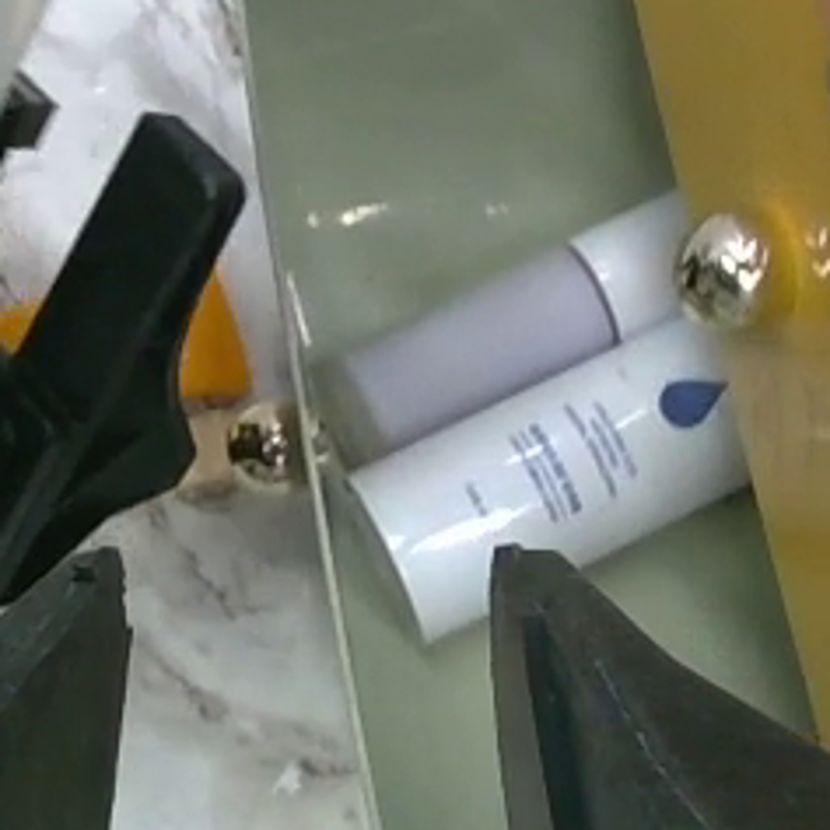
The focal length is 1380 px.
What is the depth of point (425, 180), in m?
0.362
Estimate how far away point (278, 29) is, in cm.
32.4
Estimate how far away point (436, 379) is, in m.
0.333
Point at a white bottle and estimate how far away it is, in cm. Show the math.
Pixel: (618, 446)
Edge pixels: (521, 397), (601, 557)
Size in pixels = √((601 - 521)² + (557 - 397)²) = 179 px
Actual size ≈ 4.1 cm
Distance from the camera = focal length × actual size / size in pixels = 1380 × 4.1 / 179 = 31.6 cm
